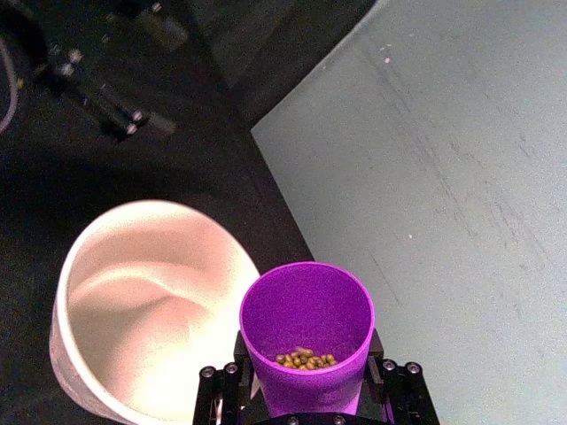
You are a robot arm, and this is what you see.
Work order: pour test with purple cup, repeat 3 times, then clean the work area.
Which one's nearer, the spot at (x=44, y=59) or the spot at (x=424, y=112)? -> The spot at (x=44, y=59)
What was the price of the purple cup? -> The photo can't tell.
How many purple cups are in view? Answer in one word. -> One
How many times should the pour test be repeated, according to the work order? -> 3 times
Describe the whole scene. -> A black gripper at the bottom edge holds a purple cup with some small greenish-brown grains in it. Beside it is a pale, whitish container, with a dark area behind it and a scuffed grey surface on the right. Part of a dark mechanical device shows in the upper left.
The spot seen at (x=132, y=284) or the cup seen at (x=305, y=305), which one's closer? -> The cup
